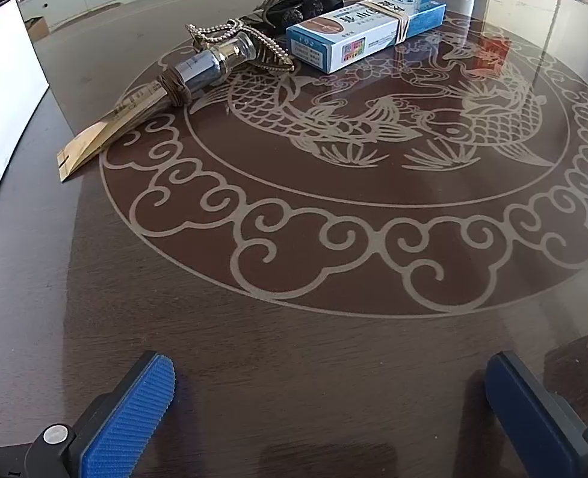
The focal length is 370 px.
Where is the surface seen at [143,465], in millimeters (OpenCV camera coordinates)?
(-51, 72, 96)

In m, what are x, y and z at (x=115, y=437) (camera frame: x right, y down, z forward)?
(-0.045, 0.048, 0.074)

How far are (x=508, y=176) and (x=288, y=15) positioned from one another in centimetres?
20.3

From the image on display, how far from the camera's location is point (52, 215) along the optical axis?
167mm

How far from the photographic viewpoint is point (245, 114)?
19.8 cm

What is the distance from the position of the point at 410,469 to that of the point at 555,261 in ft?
0.338

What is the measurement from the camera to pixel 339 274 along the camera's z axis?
0.437 feet

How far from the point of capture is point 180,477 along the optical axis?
0.094 m

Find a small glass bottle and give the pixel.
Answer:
(210, 62)

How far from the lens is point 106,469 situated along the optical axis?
0.066 m

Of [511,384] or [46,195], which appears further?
[46,195]

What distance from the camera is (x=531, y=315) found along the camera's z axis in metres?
0.115

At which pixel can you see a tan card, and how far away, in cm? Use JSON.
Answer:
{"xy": [108, 133], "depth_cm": 18.8}

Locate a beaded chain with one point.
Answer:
(266, 41)

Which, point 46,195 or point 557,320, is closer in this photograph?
point 557,320

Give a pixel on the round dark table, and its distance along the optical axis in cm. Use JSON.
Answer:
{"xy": [337, 374], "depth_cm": 11.1}

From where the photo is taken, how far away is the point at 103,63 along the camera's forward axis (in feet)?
0.917

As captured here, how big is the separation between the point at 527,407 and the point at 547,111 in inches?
8.09

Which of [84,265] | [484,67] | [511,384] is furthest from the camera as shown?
[484,67]

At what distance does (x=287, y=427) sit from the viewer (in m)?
0.103

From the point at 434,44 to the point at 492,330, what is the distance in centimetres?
23.3
